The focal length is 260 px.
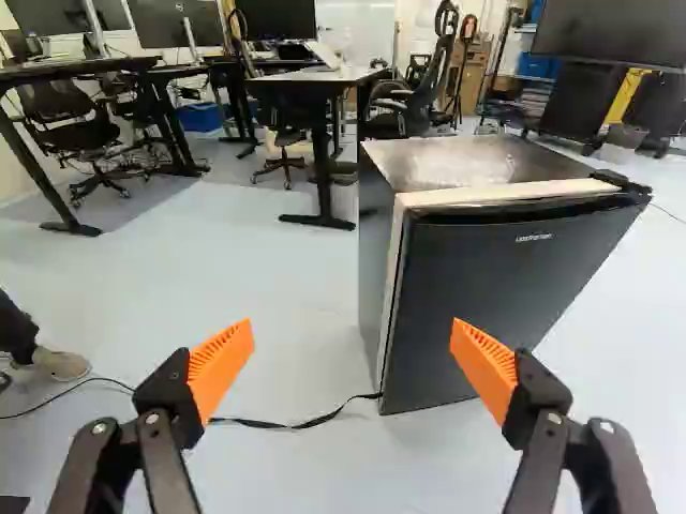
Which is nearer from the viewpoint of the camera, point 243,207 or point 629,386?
point 629,386

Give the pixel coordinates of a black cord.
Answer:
(295, 425)

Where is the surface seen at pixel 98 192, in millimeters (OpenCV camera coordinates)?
(-2445, -730, 2373)

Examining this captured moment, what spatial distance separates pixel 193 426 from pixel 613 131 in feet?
14.82

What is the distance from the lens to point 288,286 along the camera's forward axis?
1.37 metres

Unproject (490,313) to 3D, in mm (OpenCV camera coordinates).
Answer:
(317, 105, 596)

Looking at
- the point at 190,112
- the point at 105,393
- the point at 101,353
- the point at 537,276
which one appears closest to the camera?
the point at 537,276

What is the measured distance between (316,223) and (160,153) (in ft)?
9.66

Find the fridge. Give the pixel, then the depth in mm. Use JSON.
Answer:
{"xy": [461, 269], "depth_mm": 481}

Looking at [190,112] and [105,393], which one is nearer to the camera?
[105,393]

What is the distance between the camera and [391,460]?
31.19 inches

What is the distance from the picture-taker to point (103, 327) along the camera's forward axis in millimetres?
1179

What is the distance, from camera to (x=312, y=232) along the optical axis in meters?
1.77

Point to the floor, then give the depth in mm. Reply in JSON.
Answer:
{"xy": [291, 278], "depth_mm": 1419}

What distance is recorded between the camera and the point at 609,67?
2.69 meters

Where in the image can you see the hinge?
(627, 180)

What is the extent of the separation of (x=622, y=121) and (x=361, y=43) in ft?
12.75

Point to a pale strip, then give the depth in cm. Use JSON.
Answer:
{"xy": [390, 268], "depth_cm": 54.7}

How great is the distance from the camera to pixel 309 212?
6.539ft

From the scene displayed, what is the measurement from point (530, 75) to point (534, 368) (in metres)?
5.22

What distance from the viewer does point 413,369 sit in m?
0.72

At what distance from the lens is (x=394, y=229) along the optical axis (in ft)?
1.59
